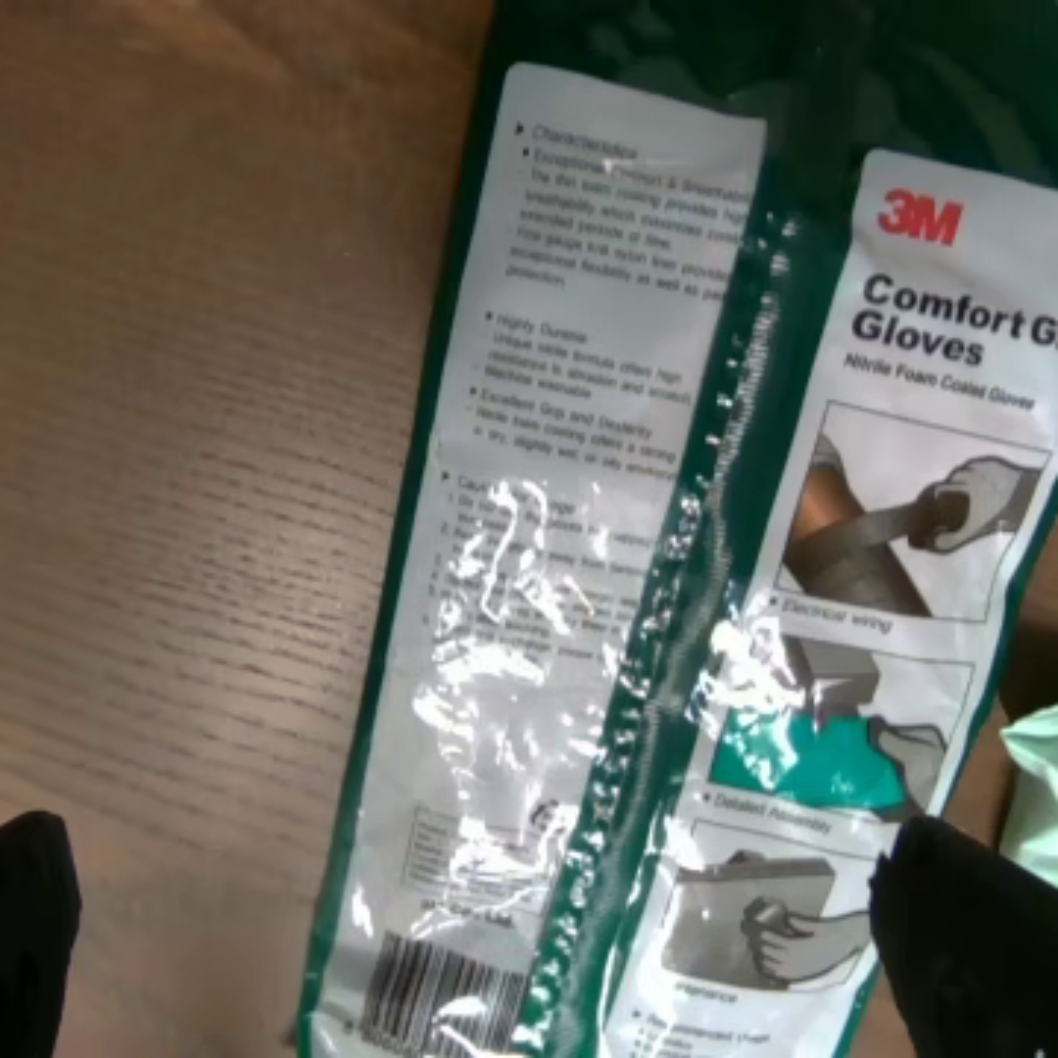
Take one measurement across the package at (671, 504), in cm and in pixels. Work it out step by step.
True size ≈ 12.9 cm
Edge pixels: (409, 453), (1024, 573)
Apparent size = √((1024 − 409)² + (573 − 453)²) = 627 px
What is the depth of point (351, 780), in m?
0.23
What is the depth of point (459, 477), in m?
0.20
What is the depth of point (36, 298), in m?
0.20
